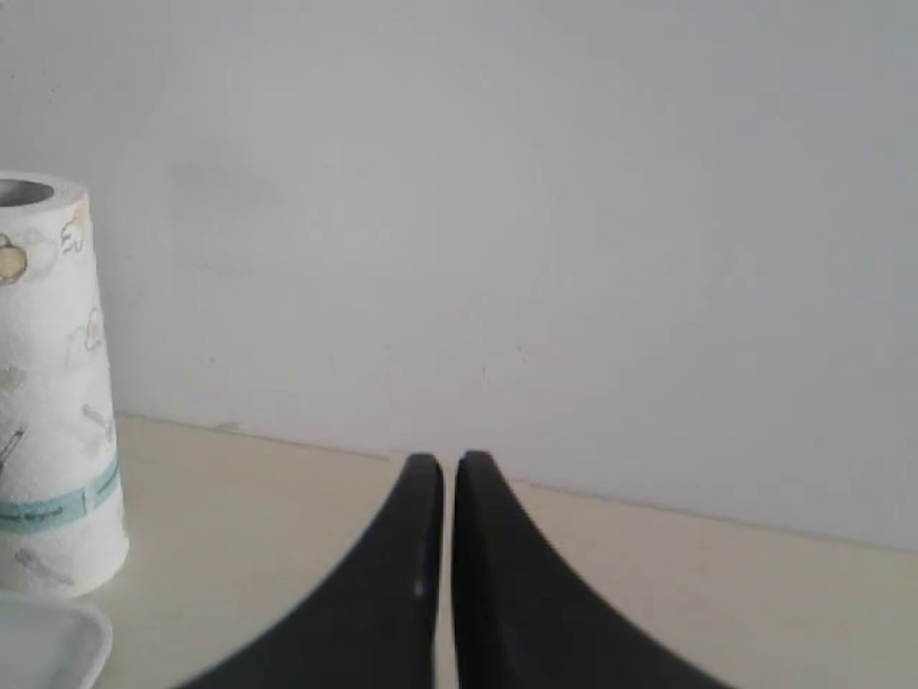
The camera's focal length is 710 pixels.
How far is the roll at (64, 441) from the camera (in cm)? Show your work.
True span ~ 25.6 cm
Edges: (64, 181), (64, 594)
Span in the image = 594 - 181 = 413 px
Distance = focal length * true span / span in the image = 710 * 25.6 / 413 = 44.0 cm
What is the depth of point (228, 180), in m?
0.544
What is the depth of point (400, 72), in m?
0.496
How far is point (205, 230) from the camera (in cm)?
56.4
